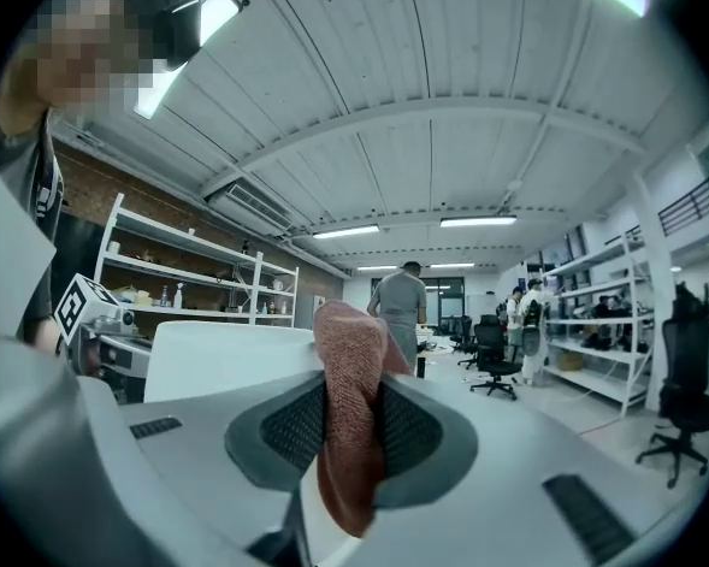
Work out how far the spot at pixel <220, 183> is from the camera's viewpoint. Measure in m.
Approximately 1.955 meters
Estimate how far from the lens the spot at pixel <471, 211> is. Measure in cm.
Approximately 265.4 centimeters
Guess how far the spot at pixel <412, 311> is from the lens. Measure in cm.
Approximately 151.0 centimeters
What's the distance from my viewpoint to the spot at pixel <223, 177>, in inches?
Approximately 74.5 inches
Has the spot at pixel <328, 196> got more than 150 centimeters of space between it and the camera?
Yes
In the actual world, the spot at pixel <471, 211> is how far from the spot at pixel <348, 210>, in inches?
Approximately 83.8 inches
